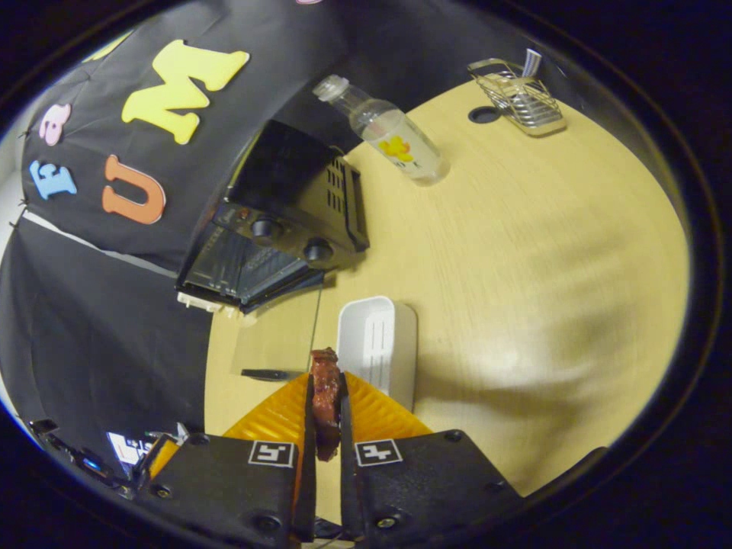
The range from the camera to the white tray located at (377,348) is 0.254 metres.
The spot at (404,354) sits 0.208 metres from the camera.
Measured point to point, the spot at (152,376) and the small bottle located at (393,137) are 1.423 metres apart.
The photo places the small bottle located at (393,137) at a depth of 0.225 metres.
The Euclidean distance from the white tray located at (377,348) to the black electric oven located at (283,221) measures 0.180 metres.
